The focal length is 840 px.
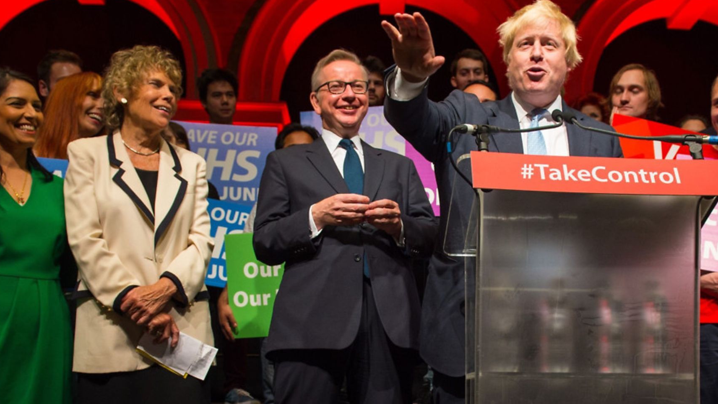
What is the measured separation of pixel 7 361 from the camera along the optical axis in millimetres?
2637

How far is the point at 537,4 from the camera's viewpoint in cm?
251

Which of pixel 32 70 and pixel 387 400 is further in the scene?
pixel 32 70

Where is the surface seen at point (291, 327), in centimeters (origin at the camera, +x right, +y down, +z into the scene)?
(-21, 39, 260)

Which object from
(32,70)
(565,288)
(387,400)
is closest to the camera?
(565,288)

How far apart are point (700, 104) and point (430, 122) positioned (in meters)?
6.87

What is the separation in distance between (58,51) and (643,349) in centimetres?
405

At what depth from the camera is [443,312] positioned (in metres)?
2.25

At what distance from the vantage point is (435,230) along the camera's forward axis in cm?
280

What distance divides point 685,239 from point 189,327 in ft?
5.42

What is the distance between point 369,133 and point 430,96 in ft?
11.8

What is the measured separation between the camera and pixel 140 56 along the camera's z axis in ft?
10.0

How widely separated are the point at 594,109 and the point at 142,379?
125 inches

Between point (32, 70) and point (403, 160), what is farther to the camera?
point (32, 70)

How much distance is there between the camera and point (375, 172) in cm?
287

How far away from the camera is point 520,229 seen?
68.4 inches

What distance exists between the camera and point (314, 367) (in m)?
2.56

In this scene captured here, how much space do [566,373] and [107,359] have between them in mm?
1558

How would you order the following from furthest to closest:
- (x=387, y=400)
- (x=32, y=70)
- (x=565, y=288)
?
1. (x=32, y=70)
2. (x=387, y=400)
3. (x=565, y=288)

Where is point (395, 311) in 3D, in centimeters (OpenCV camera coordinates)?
(11, 34, 262)

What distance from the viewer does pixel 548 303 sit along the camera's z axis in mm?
1724

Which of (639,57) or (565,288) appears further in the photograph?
(639,57)

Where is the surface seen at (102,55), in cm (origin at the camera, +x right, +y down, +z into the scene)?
(-246, -141, 803)
